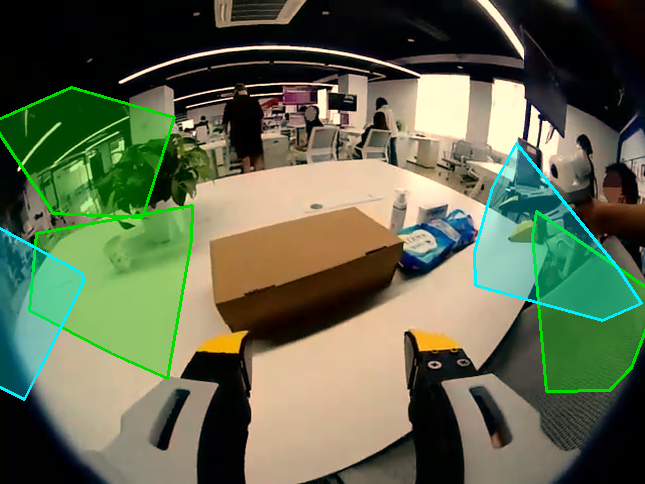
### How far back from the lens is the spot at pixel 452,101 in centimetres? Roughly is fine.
386 centimetres.

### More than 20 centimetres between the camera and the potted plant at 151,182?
Yep.

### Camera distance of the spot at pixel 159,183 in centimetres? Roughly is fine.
38 centimetres.

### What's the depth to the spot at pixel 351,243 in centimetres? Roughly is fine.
33 centimetres.

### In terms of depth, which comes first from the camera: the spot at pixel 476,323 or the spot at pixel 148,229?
The spot at pixel 476,323.

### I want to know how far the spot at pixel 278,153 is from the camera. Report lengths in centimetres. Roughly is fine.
303 centimetres.

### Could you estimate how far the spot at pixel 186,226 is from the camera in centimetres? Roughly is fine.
57 centimetres.

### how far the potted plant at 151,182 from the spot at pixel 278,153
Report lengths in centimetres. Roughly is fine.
294 centimetres.

